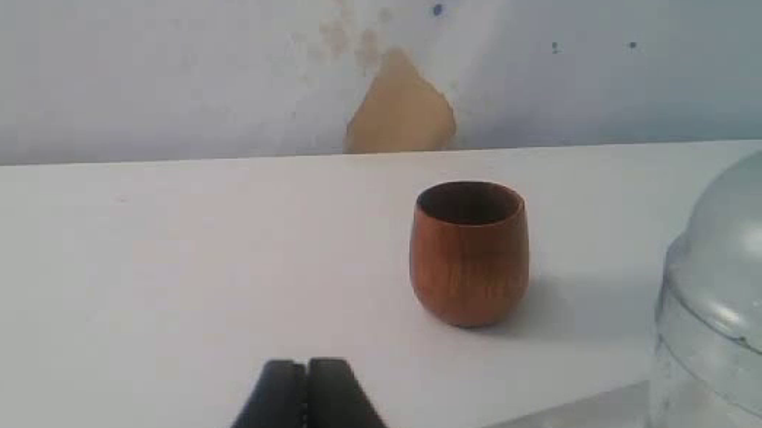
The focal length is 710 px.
Does the wooden cup measure less than 3.5 cm from side to side?
A: Yes B: No
-> B: No
camera to the wooden cup distance pls
A: 69.5 cm B: 41.2 cm C: 117.4 cm D: 198.3 cm
-> B: 41.2 cm
